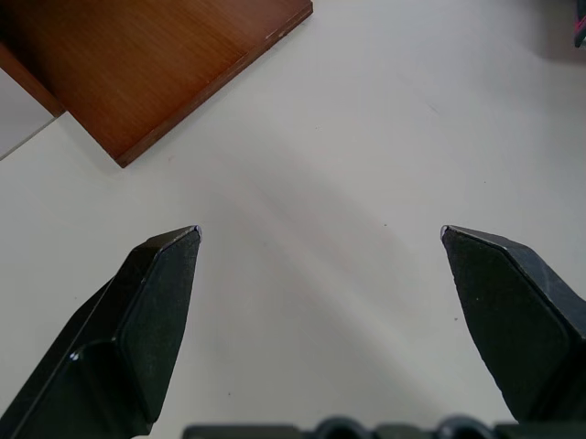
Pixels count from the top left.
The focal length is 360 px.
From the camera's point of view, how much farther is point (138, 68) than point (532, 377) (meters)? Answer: 0.175 m.
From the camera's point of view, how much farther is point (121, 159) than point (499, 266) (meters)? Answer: 0.138 m.
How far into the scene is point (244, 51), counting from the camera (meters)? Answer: 0.237 m.
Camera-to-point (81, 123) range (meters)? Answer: 0.228 m.
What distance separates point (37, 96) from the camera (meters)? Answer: 0.216 m.
